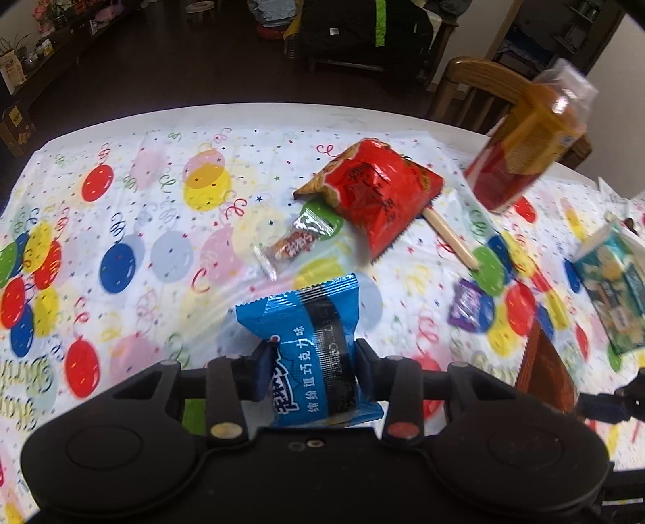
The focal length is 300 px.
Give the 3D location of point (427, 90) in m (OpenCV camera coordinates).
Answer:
(0.715, -1.183, 1.576)

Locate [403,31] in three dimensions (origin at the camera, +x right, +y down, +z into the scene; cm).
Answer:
(44.2, -123.2, 110.7)

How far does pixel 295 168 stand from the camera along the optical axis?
266mm

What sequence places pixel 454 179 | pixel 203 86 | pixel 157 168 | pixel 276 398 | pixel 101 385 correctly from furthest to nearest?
1. pixel 203 86
2. pixel 454 179
3. pixel 157 168
4. pixel 101 385
5. pixel 276 398

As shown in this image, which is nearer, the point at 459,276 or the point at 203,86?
the point at 459,276

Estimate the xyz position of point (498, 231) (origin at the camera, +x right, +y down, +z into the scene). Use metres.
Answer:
(0.181, -0.043, 0.259)

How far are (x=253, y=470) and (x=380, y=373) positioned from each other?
6.8 cm

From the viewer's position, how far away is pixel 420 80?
150.6cm

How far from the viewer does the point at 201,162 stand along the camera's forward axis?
0.26 meters

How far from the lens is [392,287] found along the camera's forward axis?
232 millimetres

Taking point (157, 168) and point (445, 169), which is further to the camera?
point (445, 169)

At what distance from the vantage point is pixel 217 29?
171.3cm

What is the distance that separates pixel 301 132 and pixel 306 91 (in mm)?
1385

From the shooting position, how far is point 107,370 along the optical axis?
17.6 centimetres

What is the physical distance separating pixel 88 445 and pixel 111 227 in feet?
0.77

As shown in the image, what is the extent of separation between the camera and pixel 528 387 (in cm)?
12.8

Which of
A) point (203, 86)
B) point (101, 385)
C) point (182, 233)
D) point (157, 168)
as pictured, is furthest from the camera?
point (203, 86)

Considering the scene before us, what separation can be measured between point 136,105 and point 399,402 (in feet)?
6.05

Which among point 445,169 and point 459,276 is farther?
point 445,169

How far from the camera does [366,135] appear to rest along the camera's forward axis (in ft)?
0.98

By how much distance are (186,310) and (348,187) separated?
151 mm

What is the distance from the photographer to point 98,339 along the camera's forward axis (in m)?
0.18

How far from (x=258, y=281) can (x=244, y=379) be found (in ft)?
0.41
